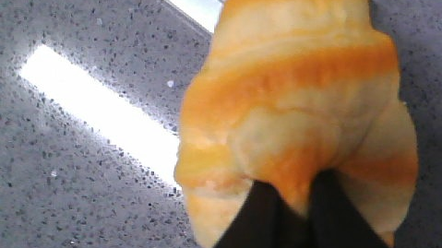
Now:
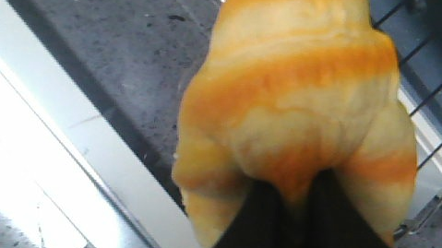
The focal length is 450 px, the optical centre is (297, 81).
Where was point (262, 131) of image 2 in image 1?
moved
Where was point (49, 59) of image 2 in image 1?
out of view
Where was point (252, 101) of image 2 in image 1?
moved
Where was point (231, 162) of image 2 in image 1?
moved
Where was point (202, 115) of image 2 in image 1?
moved
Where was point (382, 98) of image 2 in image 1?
moved
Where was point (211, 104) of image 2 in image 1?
moved
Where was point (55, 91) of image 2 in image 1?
out of view
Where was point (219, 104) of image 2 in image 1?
moved
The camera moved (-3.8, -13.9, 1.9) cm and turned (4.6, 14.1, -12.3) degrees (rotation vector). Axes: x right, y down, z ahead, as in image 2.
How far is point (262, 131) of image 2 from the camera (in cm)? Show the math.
Match in image 1: it moved, so can't triangulate
Estimated depth ≈ 10.4 cm
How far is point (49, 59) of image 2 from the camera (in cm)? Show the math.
Match in image 1: out of view, so can't triangulate
Estimated depth ≈ 21.1 cm
